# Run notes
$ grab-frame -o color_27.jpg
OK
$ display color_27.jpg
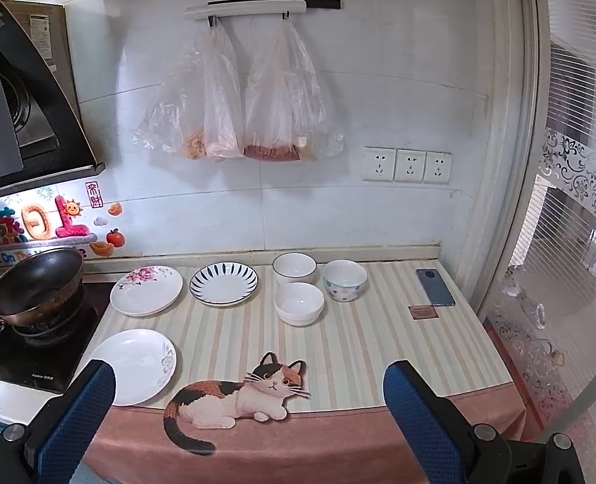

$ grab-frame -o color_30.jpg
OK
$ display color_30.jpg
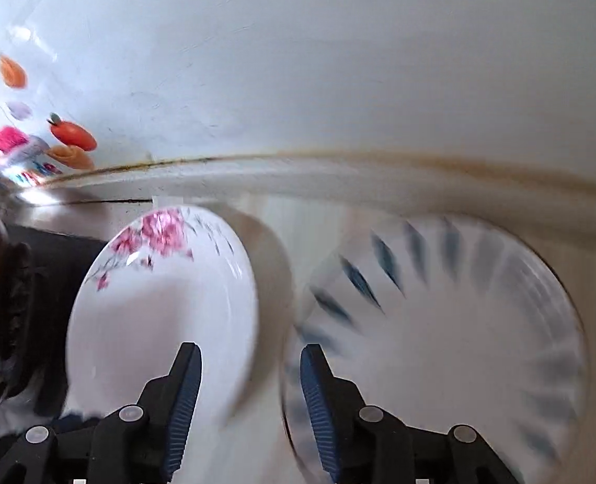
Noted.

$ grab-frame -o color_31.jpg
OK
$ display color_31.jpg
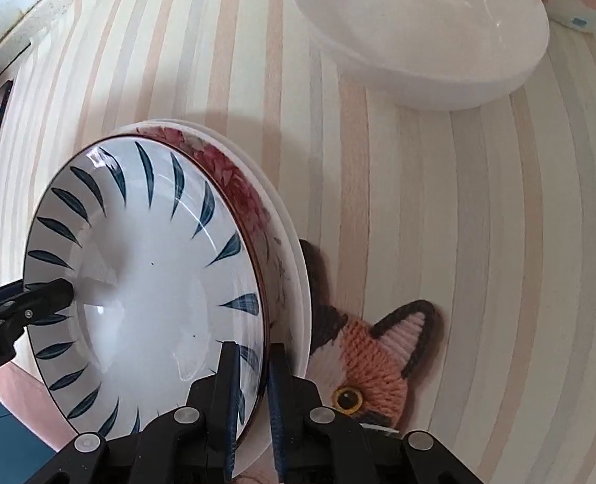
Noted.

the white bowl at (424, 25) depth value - 15.2 cm
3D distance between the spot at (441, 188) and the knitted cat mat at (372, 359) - 9.1 cm
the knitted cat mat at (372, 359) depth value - 15.0 cm
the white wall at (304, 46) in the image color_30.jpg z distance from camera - 13.9 cm
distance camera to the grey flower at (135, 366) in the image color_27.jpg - 60.6 cm
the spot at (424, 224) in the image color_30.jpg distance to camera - 21.0 cm
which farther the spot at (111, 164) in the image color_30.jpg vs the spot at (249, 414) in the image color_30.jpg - the spot at (111, 164) in the image color_30.jpg
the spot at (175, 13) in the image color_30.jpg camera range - 12.7 cm
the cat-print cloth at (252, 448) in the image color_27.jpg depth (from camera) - 47.3 cm
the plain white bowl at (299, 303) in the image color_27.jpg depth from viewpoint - 77.3 cm
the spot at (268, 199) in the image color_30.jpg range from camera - 26.2 cm
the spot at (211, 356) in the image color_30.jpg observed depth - 21.8 cm
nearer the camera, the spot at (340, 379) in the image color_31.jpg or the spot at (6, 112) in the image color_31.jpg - the spot at (340, 379) in the image color_31.jpg
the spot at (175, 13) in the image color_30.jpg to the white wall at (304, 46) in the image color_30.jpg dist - 6.8 cm
